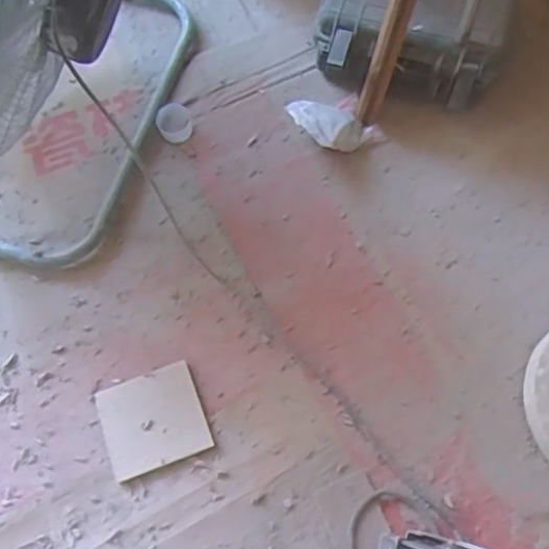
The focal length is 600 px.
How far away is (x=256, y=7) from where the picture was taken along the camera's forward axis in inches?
40.68

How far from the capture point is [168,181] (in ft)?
3.01

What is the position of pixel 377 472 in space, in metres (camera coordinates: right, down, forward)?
(0.132, 0.252, 0.770)

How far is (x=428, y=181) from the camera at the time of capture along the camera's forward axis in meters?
0.92

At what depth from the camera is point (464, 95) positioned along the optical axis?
2.884 feet

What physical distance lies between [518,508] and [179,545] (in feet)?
1.40

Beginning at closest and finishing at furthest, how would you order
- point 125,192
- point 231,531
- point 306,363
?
point 231,531
point 306,363
point 125,192

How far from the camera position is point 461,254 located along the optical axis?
879mm

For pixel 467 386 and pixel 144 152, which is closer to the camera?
pixel 467 386

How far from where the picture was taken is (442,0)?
0.84 m

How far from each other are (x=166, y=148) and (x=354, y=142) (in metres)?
0.29

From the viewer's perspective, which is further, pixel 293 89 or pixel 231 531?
pixel 293 89

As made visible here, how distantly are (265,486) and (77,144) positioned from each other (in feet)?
1.93

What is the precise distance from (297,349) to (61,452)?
0.34 meters

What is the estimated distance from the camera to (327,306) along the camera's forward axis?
849 mm

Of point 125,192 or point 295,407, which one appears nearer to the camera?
point 295,407

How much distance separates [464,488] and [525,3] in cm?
74.7

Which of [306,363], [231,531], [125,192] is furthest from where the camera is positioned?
[125,192]

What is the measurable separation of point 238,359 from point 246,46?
1.735ft

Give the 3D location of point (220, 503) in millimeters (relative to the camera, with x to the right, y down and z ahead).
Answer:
(-67, 286, 755)

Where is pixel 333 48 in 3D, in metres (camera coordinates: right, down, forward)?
(0.085, -0.329, 0.876)

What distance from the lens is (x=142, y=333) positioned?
2.772ft

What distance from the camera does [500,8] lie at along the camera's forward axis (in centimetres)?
84.2
